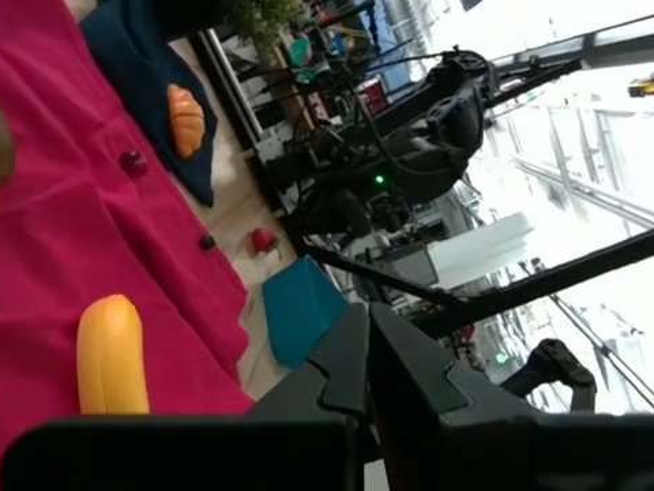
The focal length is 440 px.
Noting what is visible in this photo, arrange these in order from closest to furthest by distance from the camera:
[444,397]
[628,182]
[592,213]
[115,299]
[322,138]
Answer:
[444,397] → [115,299] → [322,138] → [628,182] → [592,213]

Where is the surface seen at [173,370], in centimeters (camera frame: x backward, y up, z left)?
(-32.0, -9.0, 11.1)

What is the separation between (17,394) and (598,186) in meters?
4.50

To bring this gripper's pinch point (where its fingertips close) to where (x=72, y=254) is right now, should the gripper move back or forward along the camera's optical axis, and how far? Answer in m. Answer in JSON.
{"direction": "forward", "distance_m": 0.162}

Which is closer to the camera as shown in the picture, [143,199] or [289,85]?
[143,199]

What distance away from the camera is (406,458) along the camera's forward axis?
2.87 inches

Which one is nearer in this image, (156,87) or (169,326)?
(169,326)

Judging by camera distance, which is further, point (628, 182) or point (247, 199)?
point (628, 182)

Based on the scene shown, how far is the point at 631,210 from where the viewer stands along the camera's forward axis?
3502 millimetres

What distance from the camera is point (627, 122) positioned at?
3.43m

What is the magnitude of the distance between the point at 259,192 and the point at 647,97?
3.52 meters

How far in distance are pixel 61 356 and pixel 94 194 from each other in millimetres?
110

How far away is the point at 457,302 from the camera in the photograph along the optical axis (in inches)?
30.95

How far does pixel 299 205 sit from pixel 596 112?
394.0 centimetres

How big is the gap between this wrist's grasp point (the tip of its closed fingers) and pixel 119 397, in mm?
179

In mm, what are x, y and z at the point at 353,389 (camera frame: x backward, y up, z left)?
(-64, -21, -4)

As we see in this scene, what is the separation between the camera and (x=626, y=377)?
12.552 ft

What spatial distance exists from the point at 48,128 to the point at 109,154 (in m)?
0.06

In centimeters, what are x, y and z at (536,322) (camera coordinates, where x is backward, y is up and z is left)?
(-422.0, -74.6, -202.7)

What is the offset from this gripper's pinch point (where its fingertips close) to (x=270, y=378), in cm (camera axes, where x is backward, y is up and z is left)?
(-37.0, -12.4, 7.3)

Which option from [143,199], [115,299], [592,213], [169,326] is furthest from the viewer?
[592,213]

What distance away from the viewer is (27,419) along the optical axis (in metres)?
0.21

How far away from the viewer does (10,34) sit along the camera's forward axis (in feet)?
1.00

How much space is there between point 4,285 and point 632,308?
4.76m

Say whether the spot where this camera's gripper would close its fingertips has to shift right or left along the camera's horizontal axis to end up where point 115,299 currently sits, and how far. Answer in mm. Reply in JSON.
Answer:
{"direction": "left", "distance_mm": 139}

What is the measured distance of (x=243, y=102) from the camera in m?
0.77

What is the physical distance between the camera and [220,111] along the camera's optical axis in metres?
0.70
